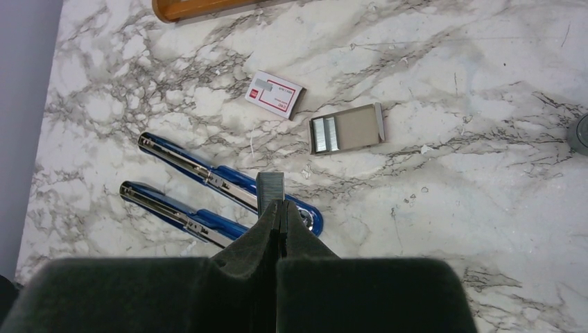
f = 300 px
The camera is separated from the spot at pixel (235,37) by 40 cm.
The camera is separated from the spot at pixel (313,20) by 34 cm.
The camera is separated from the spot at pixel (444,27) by 28 cm.
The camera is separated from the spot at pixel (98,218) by 49 cm.
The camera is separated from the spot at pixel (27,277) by 57 cm.
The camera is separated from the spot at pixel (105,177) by 49 cm.
